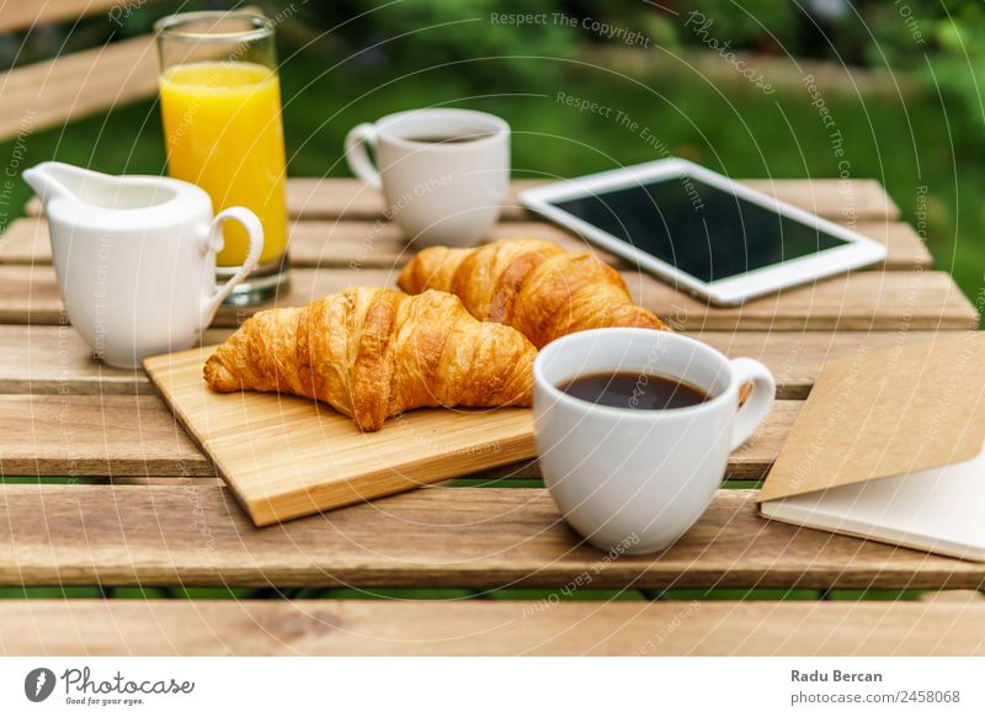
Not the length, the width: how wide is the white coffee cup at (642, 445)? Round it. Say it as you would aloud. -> nine centimetres
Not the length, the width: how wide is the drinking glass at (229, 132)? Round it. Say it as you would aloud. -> six centimetres
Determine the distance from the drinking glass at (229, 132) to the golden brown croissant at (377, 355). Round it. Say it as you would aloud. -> seventeen centimetres
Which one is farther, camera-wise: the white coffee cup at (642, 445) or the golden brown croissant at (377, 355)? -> the golden brown croissant
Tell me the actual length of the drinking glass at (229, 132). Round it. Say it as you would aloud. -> fourteen centimetres
